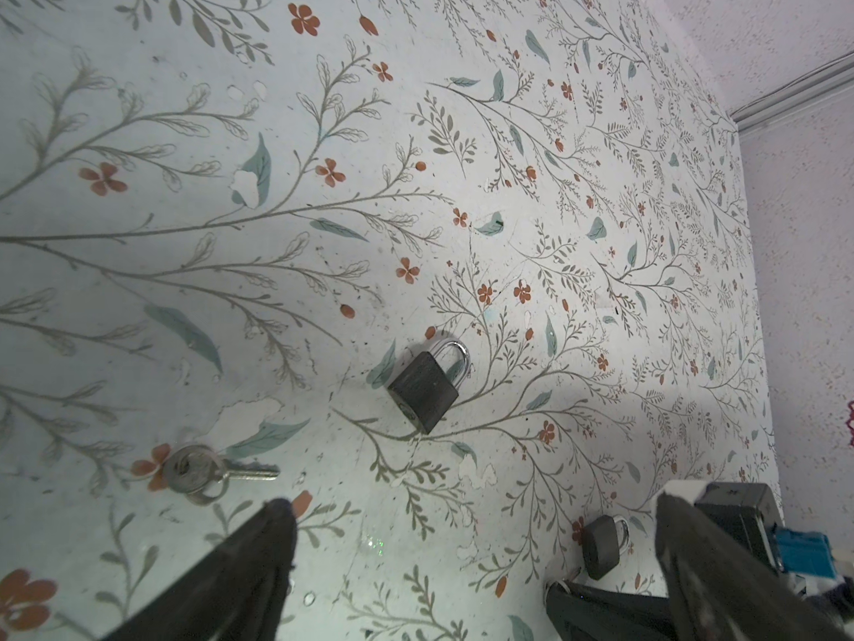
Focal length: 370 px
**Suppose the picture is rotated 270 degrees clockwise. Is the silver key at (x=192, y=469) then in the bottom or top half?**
Bottom.

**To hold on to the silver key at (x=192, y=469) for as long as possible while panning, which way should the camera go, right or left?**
Left.

